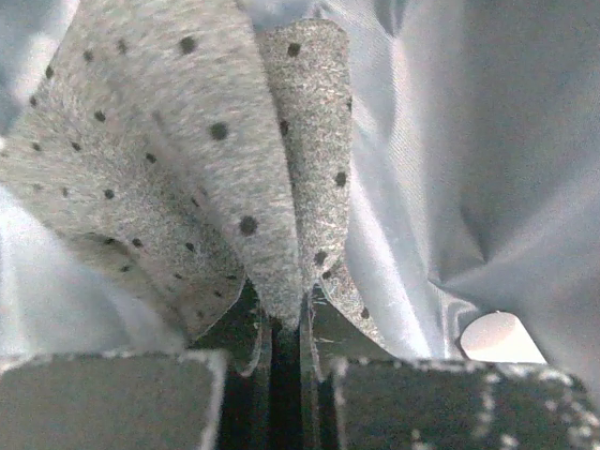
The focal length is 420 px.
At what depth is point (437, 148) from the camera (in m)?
0.182

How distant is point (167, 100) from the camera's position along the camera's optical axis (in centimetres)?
10.1

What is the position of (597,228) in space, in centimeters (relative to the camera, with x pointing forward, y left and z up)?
(15.1, -10.8, -0.1)

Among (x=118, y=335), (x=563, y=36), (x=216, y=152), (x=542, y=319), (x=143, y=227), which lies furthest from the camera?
(x=118, y=335)

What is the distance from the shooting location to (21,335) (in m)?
0.257

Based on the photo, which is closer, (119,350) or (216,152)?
(216,152)

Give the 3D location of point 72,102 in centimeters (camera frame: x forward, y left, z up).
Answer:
(13.1, 7.3, 4.0)

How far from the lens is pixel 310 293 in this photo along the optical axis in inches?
4.38

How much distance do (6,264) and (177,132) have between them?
21.3 centimetres

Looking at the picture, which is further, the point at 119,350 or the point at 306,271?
the point at 119,350

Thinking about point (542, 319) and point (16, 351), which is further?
point (16, 351)

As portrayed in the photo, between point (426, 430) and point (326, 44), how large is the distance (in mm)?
111

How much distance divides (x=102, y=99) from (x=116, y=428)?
0.115 meters

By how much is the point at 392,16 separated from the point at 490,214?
9.4 centimetres

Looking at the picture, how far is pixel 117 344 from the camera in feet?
0.816

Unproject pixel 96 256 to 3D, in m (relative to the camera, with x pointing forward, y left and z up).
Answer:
(0.200, 0.098, -0.015)

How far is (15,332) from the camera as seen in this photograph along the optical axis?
256mm

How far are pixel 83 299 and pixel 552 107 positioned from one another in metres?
0.253

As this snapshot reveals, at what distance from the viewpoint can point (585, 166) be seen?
14.4 cm

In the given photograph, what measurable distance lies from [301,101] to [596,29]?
92mm

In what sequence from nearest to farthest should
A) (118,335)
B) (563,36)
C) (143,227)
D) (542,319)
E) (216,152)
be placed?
(216,152)
(563,36)
(143,227)
(542,319)
(118,335)

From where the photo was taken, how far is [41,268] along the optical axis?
0.796 feet

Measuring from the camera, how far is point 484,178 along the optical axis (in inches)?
6.88
